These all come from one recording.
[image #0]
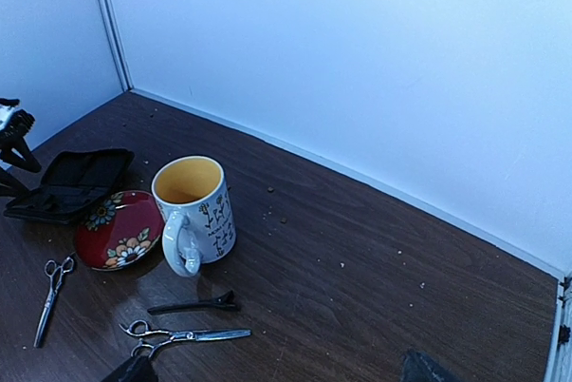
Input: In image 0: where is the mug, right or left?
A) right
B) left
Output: B) left
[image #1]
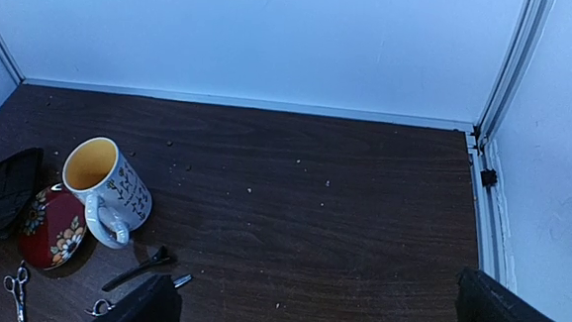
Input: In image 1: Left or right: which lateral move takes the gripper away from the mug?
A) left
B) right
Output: B) right
